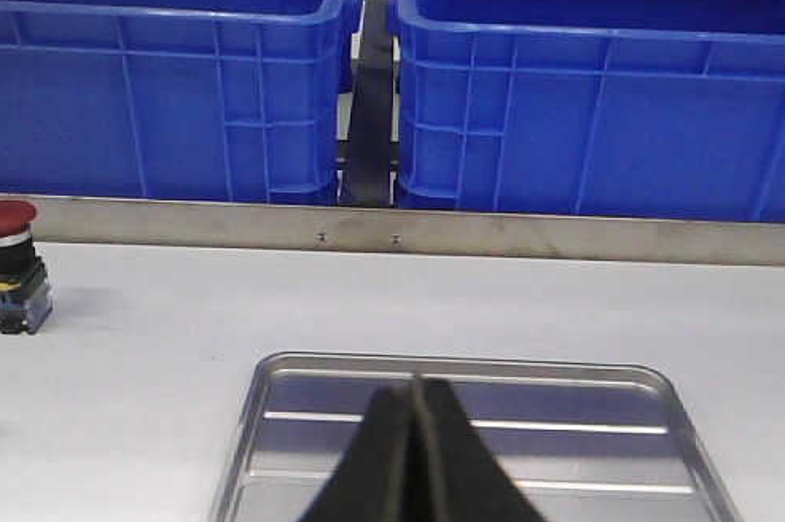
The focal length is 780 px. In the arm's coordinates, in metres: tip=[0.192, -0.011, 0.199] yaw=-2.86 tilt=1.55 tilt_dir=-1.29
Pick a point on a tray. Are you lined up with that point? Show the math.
Tray: at (599, 444)
Spot straight below the gripper: below the image
Gap right in the image ≈ 0.107 m
Gap up in the image ≈ 0.243 m
Image right, in the arm's axes = (cos(yaw), sin(yaw)) = (cos(-2.86), sin(-2.86)) = (-0.961, -0.278)
Image up, in the arm's axes = (-sin(yaw), cos(yaw)) = (0.278, -0.961)
Move = gap right × image right + gap up × image up = 0.107 × (-0.961, -0.278) + 0.243 × (0.278, -0.961) = (-0.035, -0.263) m
Goal = tip + move = (0.192, -0.011) + (-0.035, -0.263) = (0.157, -0.274) m
Distance to move = √((-0.035)² + (-0.263)²) = 0.265 m
Lined up (within 0.02 m)? 0.265 ≥ 0.02, so no
